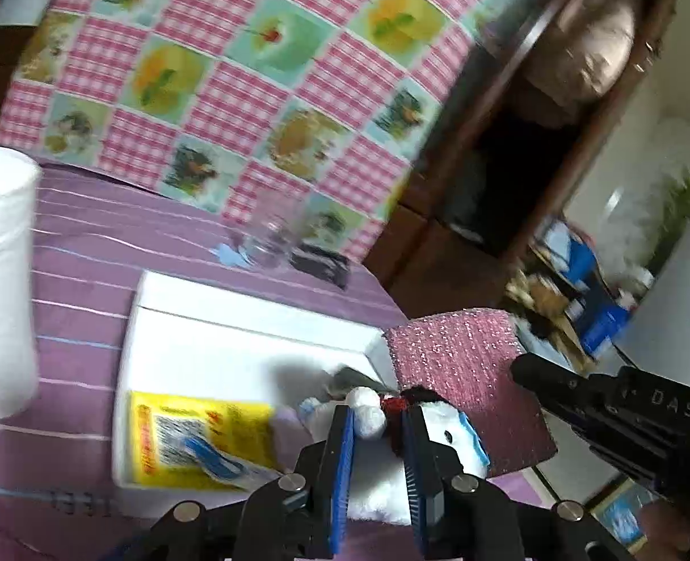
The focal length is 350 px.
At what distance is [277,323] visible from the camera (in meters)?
0.34

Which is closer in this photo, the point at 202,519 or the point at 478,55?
the point at 202,519

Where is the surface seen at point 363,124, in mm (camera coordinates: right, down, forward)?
(25, -251, 517)

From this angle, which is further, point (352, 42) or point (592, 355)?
point (592, 355)

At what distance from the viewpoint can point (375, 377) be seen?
378 millimetres

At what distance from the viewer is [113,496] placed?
0.14 m

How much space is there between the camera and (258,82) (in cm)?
43.9

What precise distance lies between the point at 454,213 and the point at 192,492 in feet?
2.31

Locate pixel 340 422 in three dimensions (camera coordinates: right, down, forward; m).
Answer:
(-0.002, 0.044, 0.102)

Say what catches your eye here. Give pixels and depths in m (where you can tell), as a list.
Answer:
- sponge (459,360): 0.187 m
- white plush toy (442,428)
- yellow packet (144,431): 0.157 m
- white tray (255,314): 0.328 m

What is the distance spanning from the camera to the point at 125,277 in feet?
1.00

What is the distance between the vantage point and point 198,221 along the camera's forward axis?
0.51m

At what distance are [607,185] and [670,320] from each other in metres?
0.88

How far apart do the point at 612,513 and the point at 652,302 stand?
949mm

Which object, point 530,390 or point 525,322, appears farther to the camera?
point 525,322

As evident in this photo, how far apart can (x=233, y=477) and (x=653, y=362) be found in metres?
1.60

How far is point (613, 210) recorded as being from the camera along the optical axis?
58.32 inches

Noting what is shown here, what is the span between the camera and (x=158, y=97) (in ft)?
1.35
